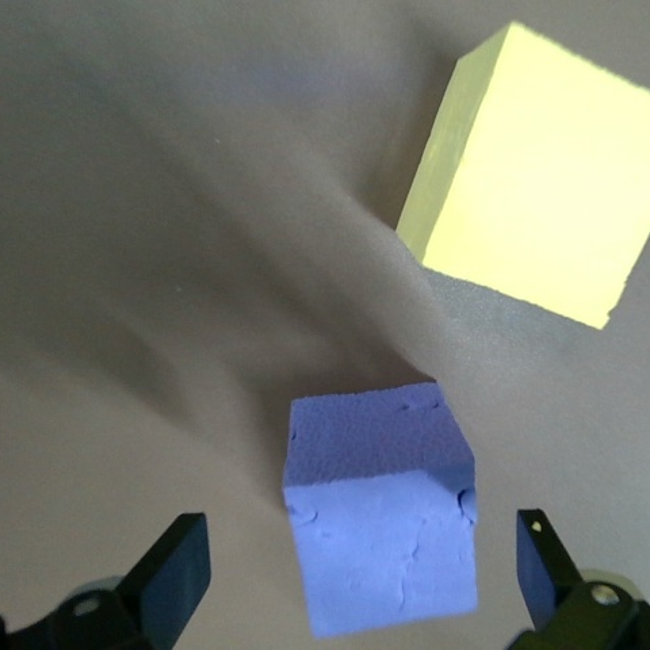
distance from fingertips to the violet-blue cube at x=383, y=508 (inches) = 0.3
